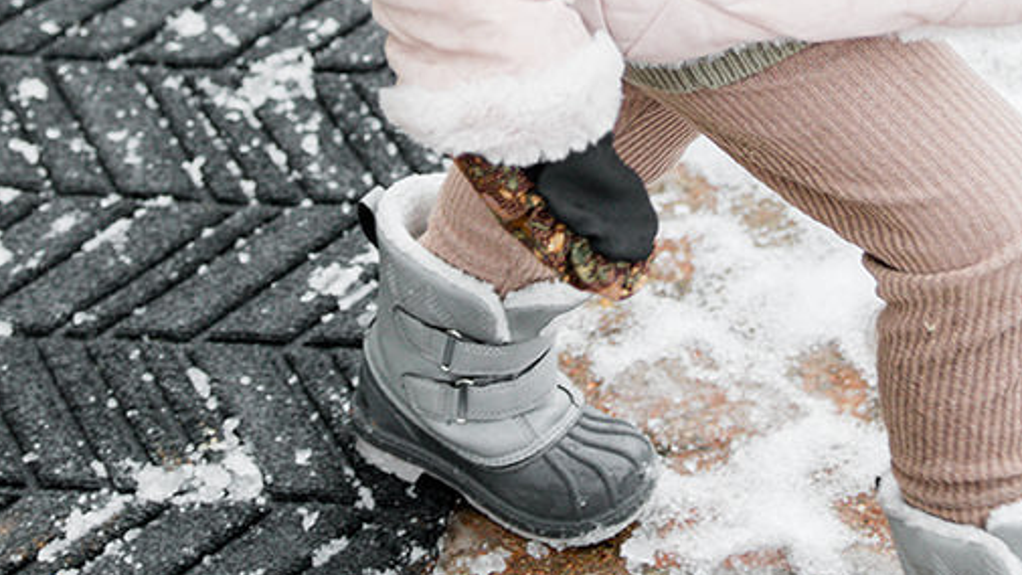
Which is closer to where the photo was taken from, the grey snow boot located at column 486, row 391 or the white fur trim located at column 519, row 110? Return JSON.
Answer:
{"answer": "white fur trim"}
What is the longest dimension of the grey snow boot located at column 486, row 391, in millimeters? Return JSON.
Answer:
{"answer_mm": 231}
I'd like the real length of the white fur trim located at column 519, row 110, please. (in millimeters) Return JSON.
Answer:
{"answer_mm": 97}
